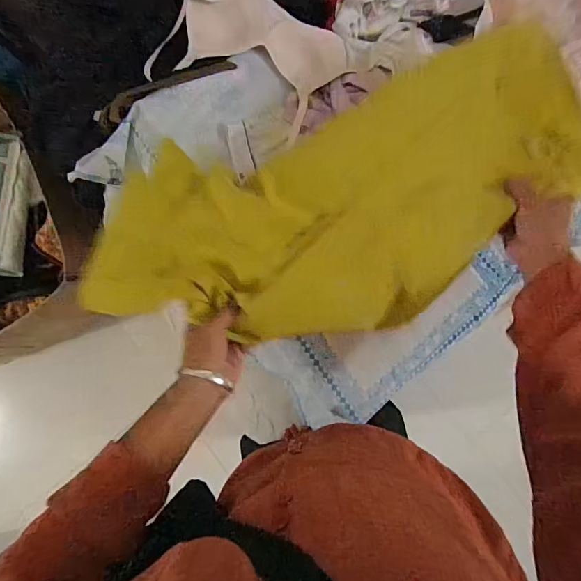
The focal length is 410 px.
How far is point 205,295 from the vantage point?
447 mm

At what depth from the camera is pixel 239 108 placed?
598mm

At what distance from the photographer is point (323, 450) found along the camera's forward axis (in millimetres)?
423

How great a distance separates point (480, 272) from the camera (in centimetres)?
62.7

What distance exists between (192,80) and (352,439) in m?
0.55

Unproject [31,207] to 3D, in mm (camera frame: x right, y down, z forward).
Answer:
(-721, -231, 1098)

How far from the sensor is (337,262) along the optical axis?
1.489 feet

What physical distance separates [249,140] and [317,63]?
18.7cm

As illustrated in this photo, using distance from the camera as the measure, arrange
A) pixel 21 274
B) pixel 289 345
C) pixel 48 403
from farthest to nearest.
pixel 48 403
pixel 21 274
pixel 289 345

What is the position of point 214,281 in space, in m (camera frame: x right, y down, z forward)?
(-0.085, -0.012, 0.452)

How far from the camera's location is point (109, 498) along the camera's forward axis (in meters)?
0.34

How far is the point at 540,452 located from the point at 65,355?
62.95 inches

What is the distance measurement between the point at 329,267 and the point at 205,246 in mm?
144

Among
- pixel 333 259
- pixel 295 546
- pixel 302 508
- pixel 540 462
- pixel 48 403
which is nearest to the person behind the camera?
pixel 295 546

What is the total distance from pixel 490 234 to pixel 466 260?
4.0 cm

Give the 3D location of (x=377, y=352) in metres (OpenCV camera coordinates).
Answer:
(0.119, 0.082, 0.571)

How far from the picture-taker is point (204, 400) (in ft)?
1.32

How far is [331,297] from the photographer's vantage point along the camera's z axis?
0.45 meters

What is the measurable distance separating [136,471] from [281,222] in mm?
281

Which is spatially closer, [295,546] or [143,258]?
[295,546]

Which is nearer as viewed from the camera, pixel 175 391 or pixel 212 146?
pixel 175 391

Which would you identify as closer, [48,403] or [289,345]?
[289,345]

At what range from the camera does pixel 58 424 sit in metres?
1.62
